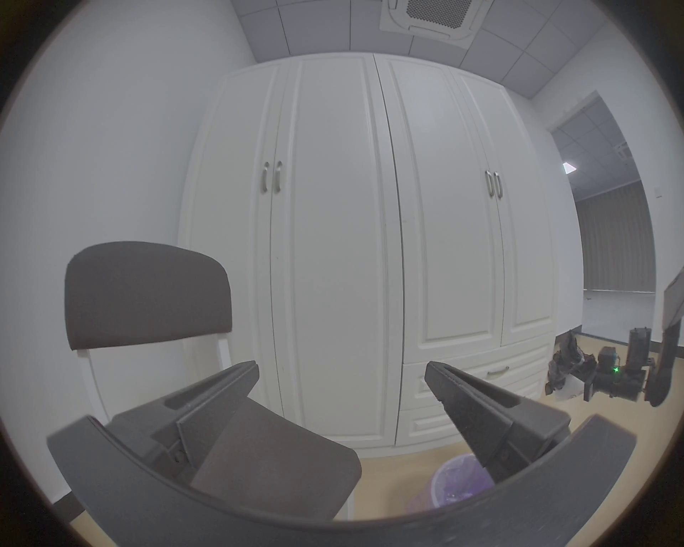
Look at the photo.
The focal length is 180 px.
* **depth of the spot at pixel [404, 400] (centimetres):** 52.9
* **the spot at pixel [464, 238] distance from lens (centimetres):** 53.4
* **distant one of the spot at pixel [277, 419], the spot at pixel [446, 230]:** spot at pixel [446, 230]
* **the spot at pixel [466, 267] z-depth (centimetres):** 53.3
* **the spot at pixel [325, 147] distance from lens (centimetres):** 54.2
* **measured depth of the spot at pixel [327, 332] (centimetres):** 53.7
